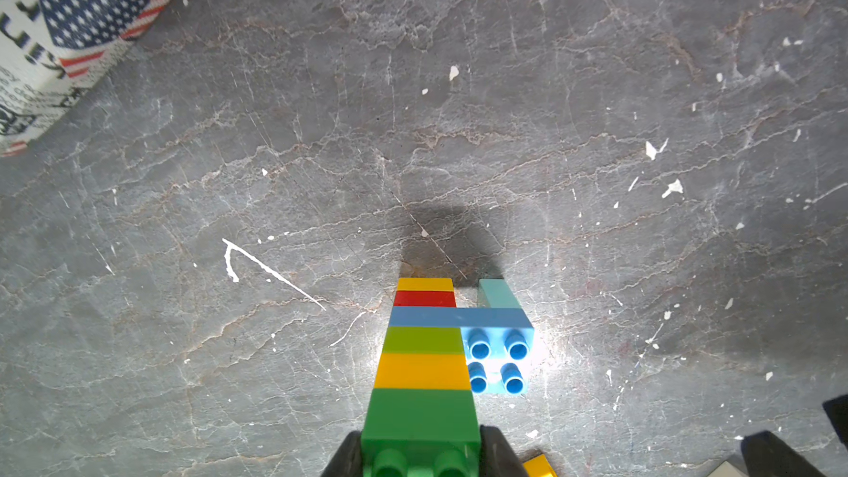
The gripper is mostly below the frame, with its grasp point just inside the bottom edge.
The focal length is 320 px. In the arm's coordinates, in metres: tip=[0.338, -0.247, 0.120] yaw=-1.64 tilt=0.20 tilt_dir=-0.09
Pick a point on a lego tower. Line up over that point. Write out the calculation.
Lego tower: pixel (424, 367)
Spot straight below the gripper: (422, 450)
Offset right in the picture ≈ 0.000 m
Offset up in the picture ≈ 0.017 m
Picture right, in the arm's axes = (cos(yaw), sin(yaw)) = (cos(-1.64), sin(-1.64)) = (-0.069, -0.998)
Picture up, in the arm's axes = (-sin(yaw), cos(yaw)) = (0.998, -0.069)
Move = offset right · picture right + offset up · picture up = 0.000 · (-0.069, -0.998) + 0.017 · (0.998, -0.069) = (0.017, -0.001) m
Target = tip + move = (0.338, -0.247) + (0.017, -0.001) = (0.355, -0.248) m
Distance to move = √(0.017² + (-0.001)²) = 0.017 m
Lined up before the move (within 0.02 m)? 0.017 < 0.02, so yes
